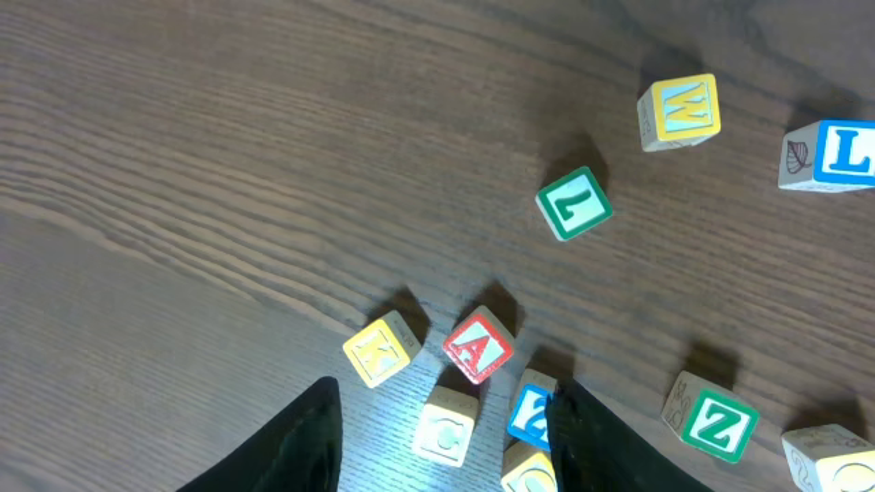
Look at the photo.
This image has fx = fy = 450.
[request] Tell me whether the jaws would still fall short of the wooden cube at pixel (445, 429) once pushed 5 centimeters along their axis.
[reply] Yes.
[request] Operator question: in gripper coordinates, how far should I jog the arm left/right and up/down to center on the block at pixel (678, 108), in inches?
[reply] Right by 4.7 inches / up by 1.5 inches.
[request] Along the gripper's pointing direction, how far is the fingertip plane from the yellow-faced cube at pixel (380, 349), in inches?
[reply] 5.1 inches.
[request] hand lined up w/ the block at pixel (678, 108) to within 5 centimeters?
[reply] No.
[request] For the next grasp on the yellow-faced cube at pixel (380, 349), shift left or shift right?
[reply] Left.
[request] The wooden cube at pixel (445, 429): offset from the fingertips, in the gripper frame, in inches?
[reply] Right by 0.1 inches / down by 5.0 inches / forward by 4.1 inches.
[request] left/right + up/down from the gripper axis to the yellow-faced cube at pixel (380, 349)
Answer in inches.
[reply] Left by 1.3 inches / down by 3.5 inches.
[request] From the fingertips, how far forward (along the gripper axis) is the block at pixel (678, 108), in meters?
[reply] 0.159 meters.
